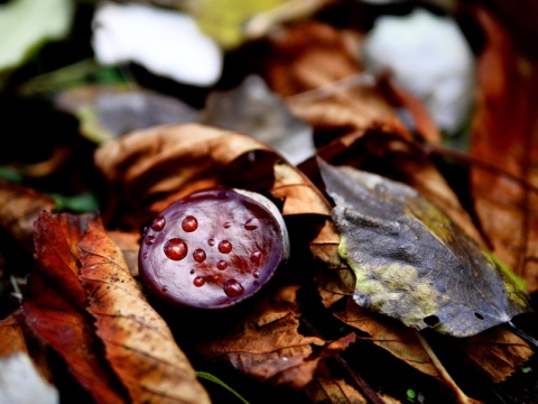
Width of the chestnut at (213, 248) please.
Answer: 1.2 inches.
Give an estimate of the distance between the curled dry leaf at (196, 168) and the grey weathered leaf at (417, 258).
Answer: 2.2 inches.
